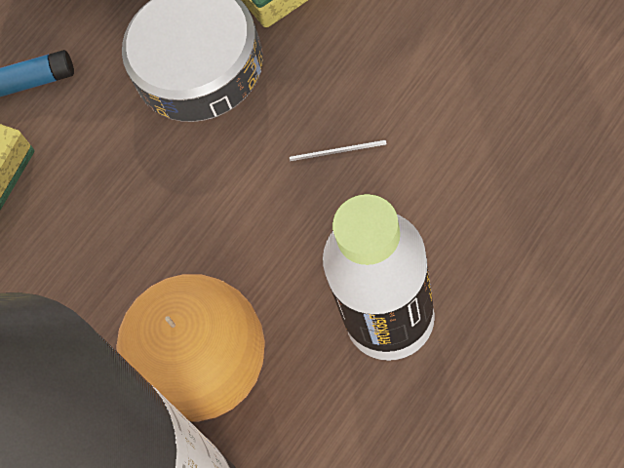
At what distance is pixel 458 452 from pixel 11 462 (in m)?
0.29

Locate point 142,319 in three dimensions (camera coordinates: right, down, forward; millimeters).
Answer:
(-87, 44, 550)

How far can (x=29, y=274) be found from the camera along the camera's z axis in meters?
0.65

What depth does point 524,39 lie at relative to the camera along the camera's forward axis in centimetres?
66.5

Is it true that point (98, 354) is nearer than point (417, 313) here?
Yes

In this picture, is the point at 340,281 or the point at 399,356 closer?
the point at 340,281

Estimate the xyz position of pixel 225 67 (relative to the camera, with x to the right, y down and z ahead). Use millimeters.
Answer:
(-52, -101, 648)

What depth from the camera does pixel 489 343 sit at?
58.9cm

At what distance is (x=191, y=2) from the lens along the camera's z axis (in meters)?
0.67

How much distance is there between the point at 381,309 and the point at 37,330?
21.1cm

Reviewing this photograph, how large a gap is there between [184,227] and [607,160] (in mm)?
254

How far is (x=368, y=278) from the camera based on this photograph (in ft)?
1.65

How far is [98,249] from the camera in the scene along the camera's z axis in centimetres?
65.1

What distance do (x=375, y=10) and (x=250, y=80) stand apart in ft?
0.32

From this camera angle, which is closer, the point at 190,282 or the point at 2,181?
the point at 190,282

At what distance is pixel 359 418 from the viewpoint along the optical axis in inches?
22.96

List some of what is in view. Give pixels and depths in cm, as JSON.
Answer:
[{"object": "bottle", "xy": [379, 278], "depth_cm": 50.4}]

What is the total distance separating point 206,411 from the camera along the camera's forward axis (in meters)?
0.55
